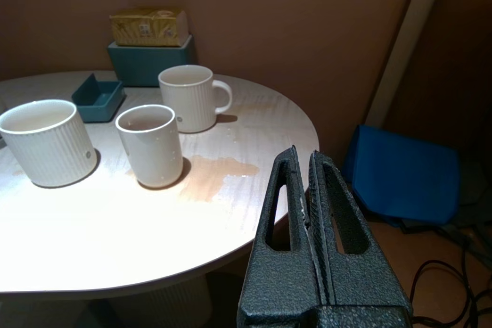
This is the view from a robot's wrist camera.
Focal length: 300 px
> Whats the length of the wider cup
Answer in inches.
5.2 inches
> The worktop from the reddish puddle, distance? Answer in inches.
5.7 inches
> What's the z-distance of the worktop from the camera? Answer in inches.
15.1 inches
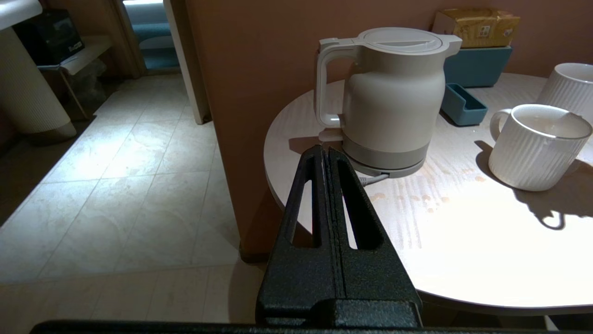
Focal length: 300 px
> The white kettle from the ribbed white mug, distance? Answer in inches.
8.3 inches
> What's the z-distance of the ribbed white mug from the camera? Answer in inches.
15.3 inches
